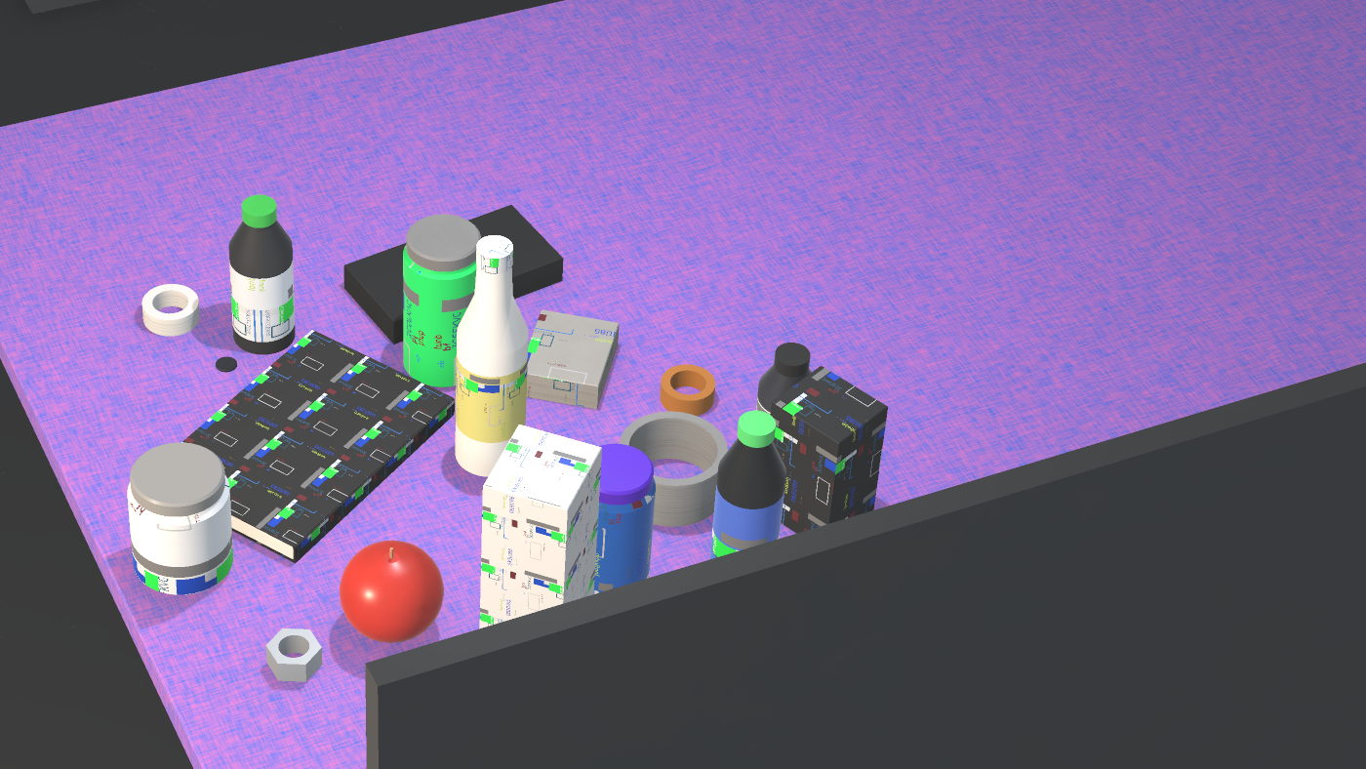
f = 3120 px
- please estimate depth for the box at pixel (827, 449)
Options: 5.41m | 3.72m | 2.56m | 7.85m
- 2.56m
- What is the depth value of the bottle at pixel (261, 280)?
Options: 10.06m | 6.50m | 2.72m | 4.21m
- 2.72m
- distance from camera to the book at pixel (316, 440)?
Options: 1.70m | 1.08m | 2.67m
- 2.67m
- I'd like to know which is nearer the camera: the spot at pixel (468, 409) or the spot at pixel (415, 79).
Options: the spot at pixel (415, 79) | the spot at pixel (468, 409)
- the spot at pixel (468, 409)
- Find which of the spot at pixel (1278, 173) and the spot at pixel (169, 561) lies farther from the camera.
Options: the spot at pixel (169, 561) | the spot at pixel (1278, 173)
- the spot at pixel (1278, 173)
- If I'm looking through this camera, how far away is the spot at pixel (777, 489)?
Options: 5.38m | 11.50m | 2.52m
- 2.52m
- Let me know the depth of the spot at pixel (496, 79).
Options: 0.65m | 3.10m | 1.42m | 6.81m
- 3.10m
